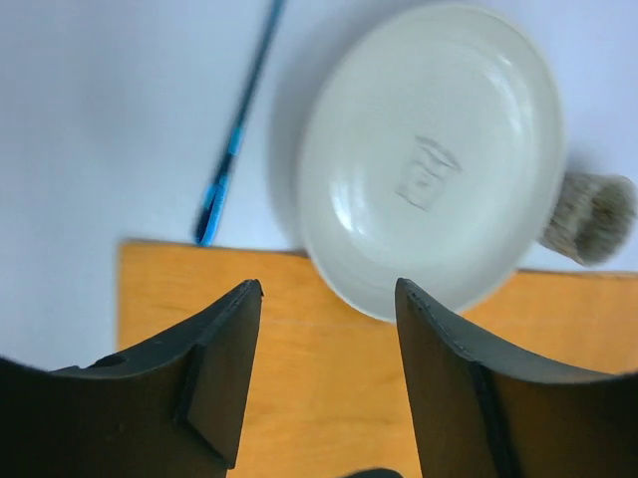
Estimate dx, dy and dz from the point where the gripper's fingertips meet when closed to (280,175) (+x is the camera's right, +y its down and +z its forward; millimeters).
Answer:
(-27, -57, 83)

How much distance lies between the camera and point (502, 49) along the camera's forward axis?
26.0 cm

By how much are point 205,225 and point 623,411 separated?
212mm

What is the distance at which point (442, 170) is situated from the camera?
27.2cm

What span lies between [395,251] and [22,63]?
0.757 ft

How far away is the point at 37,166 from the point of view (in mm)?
187

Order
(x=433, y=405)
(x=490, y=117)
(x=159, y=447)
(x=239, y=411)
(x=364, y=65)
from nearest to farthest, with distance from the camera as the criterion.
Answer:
(x=159, y=447), (x=433, y=405), (x=239, y=411), (x=364, y=65), (x=490, y=117)

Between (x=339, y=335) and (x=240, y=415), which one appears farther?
(x=339, y=335)

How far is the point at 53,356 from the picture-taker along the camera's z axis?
8.44 inches

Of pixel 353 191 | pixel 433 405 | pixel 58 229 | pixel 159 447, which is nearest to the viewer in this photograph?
pixel 159 447

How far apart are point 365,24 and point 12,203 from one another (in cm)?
20.9

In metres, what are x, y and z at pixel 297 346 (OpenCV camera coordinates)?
(-0.018, 0.074, 0.270)

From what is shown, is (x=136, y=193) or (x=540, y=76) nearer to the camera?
(x=136, y=193)

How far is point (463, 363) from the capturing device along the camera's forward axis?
74 millimetres

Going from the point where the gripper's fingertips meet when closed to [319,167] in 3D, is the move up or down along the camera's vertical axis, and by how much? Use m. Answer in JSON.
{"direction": "up", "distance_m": 0.063}

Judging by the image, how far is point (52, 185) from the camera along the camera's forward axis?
191mm

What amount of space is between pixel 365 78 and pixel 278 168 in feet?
0.25

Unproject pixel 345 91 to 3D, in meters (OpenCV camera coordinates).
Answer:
(0.013, -0.088, 0.231)

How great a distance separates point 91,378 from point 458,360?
2.47 inches

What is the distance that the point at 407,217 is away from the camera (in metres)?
0.27

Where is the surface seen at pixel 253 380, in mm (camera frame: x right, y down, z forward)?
(-48, 97, 265)

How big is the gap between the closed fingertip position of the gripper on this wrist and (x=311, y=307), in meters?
0.12

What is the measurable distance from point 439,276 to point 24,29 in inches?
10.96

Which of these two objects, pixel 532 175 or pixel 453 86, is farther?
pixel 532 175

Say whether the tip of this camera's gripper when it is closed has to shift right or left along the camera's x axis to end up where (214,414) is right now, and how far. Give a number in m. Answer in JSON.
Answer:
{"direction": "left", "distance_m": 0.027}

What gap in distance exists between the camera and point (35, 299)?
0.667 feet

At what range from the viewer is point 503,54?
0.857 feet
